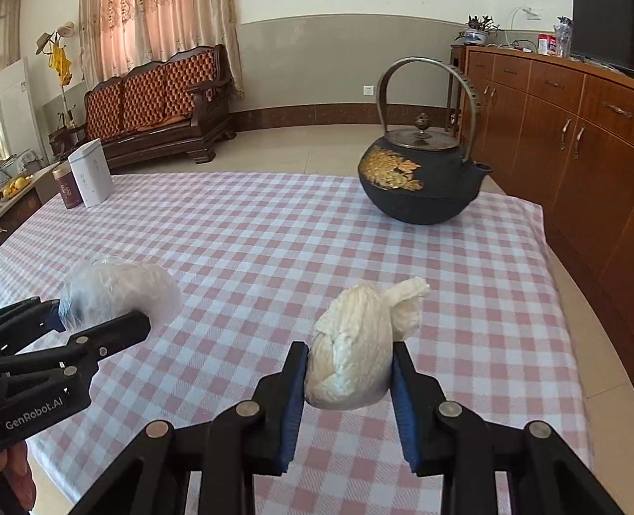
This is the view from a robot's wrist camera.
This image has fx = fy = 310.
does the teapot at (x=420, y=182) sit closer to the lens than the cream paper wad at (x=355, y=352) does
=> No
does the spot at (x=432, y=445) sit closer to the lens than the spot at (x=418, y=251) does
=> Yes
does the spot at (x=560, y=369) sit closer to the lens than the spot at (x=437, y=86) does
=> Yes
does the spot at (x=346, y=105) sit closer to the lens than the spot at (x=243, y=420) does
=> No
Tell me how far into the scene the spot at (x=284, y=299) sits, measured from the camera. Roughly is fine.
=> 270 mm
Distance, the cream paper wad at (x=355, y=352) to the spot at (x=432, y=445)? Roughly is fine.
=> 40 mm
